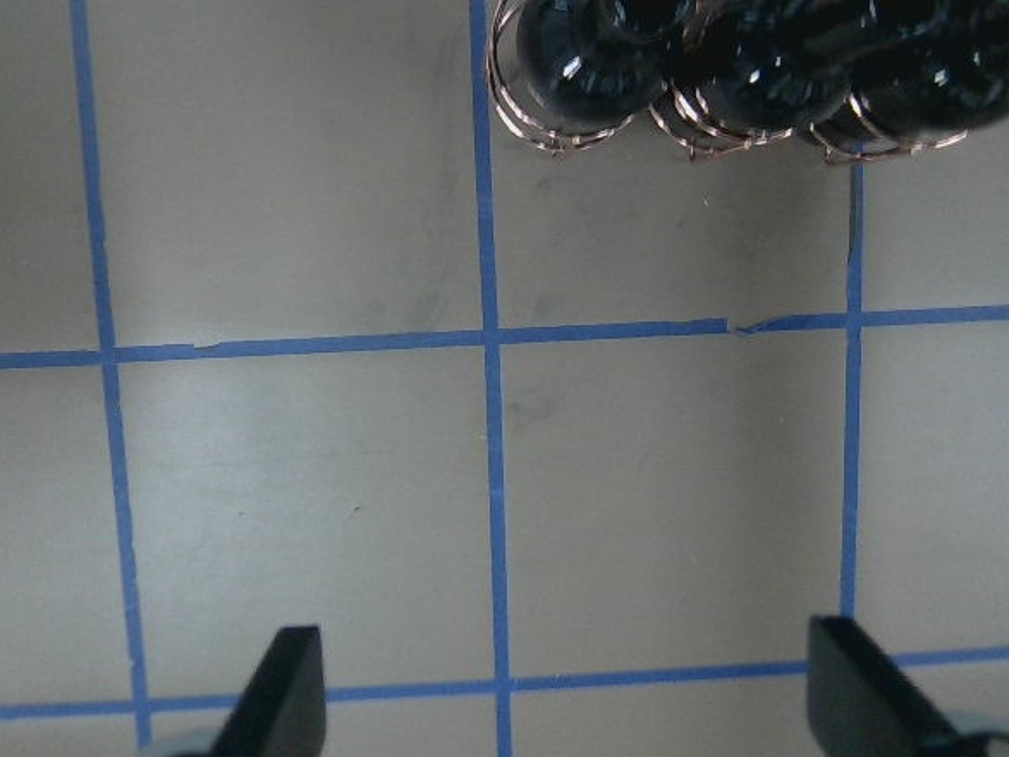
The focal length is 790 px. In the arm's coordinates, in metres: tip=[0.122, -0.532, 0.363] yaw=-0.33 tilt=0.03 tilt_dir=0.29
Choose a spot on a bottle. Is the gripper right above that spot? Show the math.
Bottle: pixel (571, 24)
Where the gripper would land: (508, 391)
Gap right in the image ≈ 0.023 m
Gap up in the image ≈ 0.174 m
Image right, in the arm's axes = (cos(yaw), sin(yaw)) = (cos(-0.33), sin(-0.33)) = (0.946, -0.324)
Image up, in the arm's axes = (-sin(yaw), cos(yaw)) = (0.324, 0.946)
Move = gap right · image right + gap up · image up = 0.023 · (0.946, -0.324) + 0.174 · (0.324, 0.946) = (0.078, 0.157) m
Target = tip + move = (0.122, -0.532) + (0.078, 0.157) = (0.200, -0.375) m
Length of the move = √(0.078² + 0.157²) = 0.175 m
Lined up (within 0.02 m)? 0.175 ≥ 0.02, so no
